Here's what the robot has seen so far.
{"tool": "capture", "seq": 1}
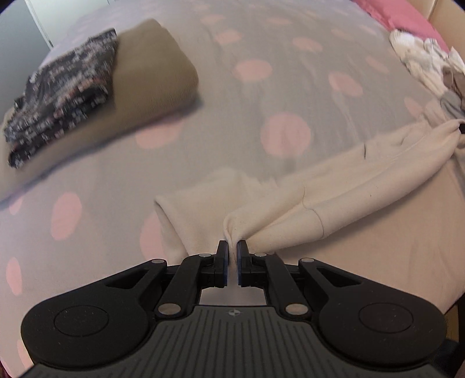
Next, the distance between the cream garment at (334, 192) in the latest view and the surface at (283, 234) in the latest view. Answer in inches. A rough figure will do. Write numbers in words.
three inches

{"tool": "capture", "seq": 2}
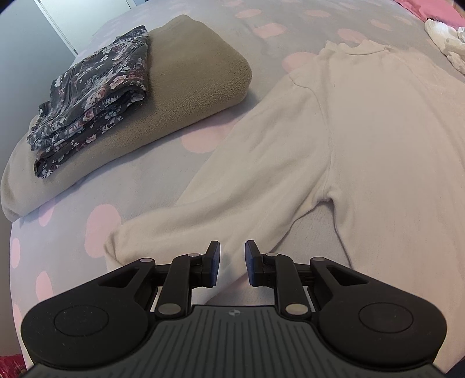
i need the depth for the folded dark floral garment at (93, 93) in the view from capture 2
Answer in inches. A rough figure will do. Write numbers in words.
eight inches

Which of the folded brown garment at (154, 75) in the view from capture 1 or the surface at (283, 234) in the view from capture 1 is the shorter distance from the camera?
the surface at (283, 234) in the view from capture 1

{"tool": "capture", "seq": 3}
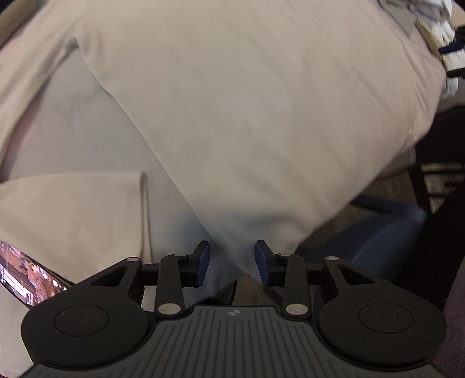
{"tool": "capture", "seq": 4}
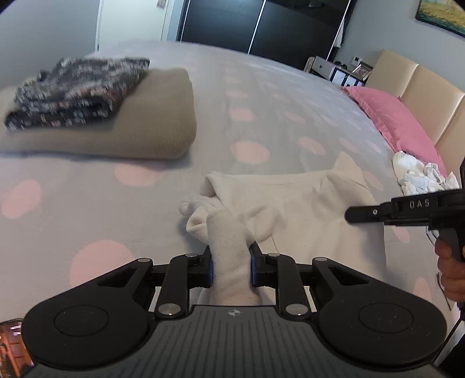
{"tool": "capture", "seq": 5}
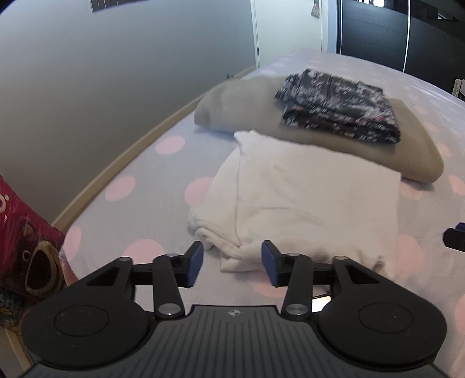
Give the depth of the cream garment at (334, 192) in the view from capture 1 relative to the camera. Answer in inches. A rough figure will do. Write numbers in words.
eight inches

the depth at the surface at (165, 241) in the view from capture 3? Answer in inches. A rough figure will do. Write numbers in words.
six inches

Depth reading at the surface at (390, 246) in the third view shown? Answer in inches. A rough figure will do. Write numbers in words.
nine inches

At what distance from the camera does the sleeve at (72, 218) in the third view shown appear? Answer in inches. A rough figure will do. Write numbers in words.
six inches

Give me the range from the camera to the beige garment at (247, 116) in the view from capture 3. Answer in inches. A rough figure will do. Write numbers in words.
six inches

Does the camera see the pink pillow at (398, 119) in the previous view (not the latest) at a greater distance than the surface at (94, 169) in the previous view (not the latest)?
yes

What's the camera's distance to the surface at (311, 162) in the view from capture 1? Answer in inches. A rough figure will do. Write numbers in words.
ten inches

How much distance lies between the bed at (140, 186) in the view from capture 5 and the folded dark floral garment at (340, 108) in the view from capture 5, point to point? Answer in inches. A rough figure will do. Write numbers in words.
sixteen inches

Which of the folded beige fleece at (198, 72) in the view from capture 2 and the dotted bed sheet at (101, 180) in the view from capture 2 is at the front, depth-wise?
the folded beige fleece

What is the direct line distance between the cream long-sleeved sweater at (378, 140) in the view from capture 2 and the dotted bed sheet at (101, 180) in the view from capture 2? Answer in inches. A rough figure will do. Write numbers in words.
fourteen inches

